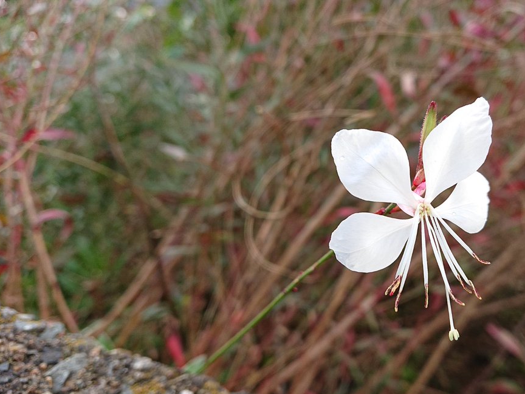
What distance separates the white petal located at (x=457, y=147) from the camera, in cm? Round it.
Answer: The white petal located at (x=457, y=147) sits about 12 cm away.
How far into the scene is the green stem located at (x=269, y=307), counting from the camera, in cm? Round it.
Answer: Somewhere near 13 cm.
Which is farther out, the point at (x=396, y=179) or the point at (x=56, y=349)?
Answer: My answer is the point at (x=56, y=349).
